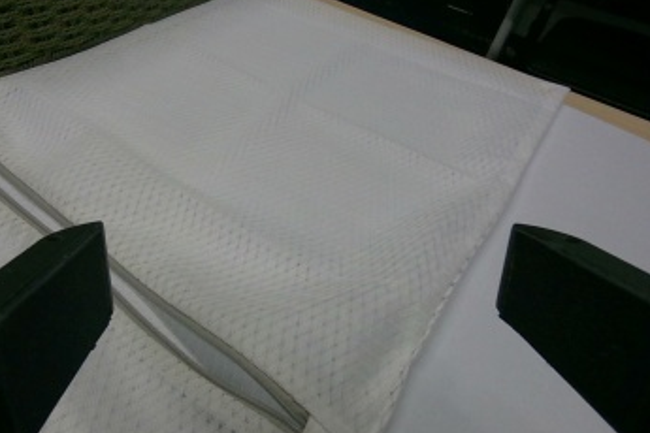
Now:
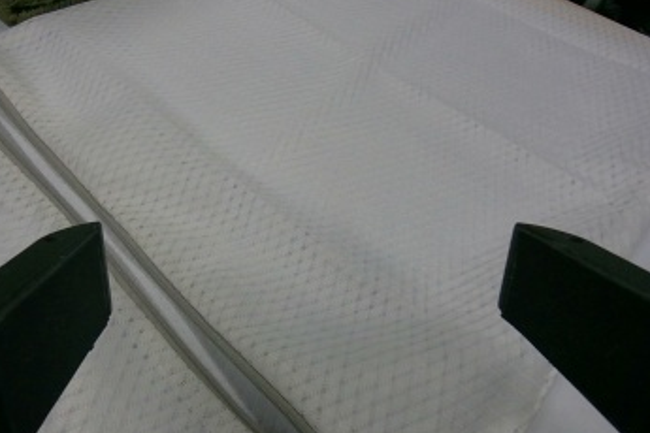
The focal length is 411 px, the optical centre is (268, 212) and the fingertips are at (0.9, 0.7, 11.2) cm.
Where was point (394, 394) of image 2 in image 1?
[325, 335]
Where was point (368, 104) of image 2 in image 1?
[289, 128]
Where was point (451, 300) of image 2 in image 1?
[359, 265]
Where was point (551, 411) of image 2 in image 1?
[441, 336]
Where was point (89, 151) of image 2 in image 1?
[55, 178]
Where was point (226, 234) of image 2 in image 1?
[175, 233]
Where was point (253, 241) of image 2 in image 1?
[198, 236]
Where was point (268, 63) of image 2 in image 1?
[206, 102]
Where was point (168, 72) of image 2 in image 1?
[121, 114]
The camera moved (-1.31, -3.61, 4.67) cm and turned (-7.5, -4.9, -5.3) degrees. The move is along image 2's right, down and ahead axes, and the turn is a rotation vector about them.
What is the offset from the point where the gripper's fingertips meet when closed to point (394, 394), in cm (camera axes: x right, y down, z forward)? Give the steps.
Match in image 1: (325, 335)
Lens distortion: small
With the camera's turn undone = (325, 335) rotated by (7.5, 4.9, 5.3) degrees = (350, 286)
Disparity in y = 286 - 394 = -108 px
Pixels from centre = 286 - 212 = 74 px
Depth = (focal length × move down - pixels from centre × move ahead) / disparity = (411 × (-3.61) - 74 × 4.67) / (-108) = (-1483.71 - 345.58) / (-108) = -1829.29 / (-108) = 16.9 cm
Right of the camera = (x - centre x) × depth / focal length = (394 - 268) × 16.9 / 411 = 5.2 cm
Down from the camera = (y - centre y) × depth / focal length = (394 - 212) × 16.9 / 411 = 7.5 cm
From the fingertips = (right, down, depth) - fingertips = (5.2, 7.5, 16.9) - (0.9, 0.7, 11.2) = (4.3, 6.8, 5.7) cm
Between the fingers? no
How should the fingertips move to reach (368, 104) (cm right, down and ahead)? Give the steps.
Match in image 1: (289, 128)
Lens distortion: small
With the camera's turn undone = (289, 128) rotated by (7.5, 4.9, 5.3) degrees = (337, 73)
Disparity in x = 337 - 368 = -31 px
Pixels from centre = 337 - 268 = 69 px
Depth = (focal length × move right - pixels from centre × move ahead) / disparity = (411 × (-1.31) - 69 × 4.67) / (-31) = (-538.41 - 322.23) / (-31) = -860.64 / (-31) = 27.8 cm
Right of the camera = (x - centre x) × depth / focal length = (368 - 268) × 27.8 / 411 = 6.8 cm
Down from the camera = (y - centre y) × depth / focal length = (104 - 212) × 27.8 / 411 = -7.3 cm
From the fingertips = (right, down, depth) - fingertips = (6.8, -7.3, 27.8) - (0.9, 0.7, 11.2) = (5.9, -8.0, 16.6) cm
Between the fingers? no
